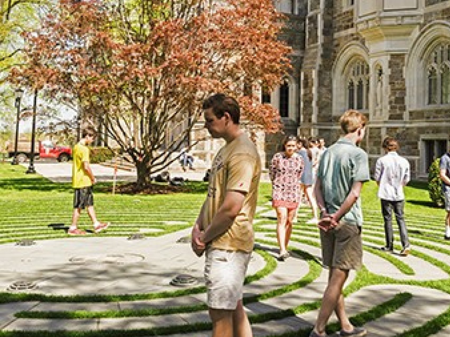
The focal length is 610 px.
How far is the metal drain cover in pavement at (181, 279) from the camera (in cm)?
667.2
